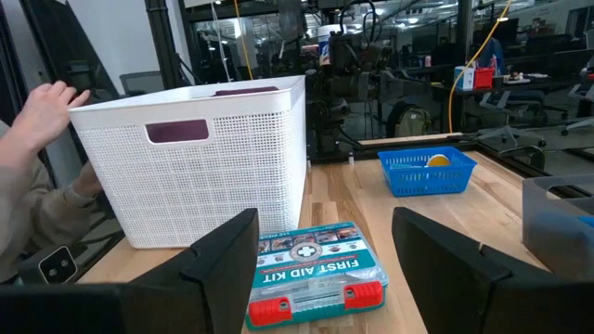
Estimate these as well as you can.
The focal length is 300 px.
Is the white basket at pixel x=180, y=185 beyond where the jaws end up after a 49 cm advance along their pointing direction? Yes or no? No
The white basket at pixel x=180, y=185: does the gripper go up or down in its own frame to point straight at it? Down
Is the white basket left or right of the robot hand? Left
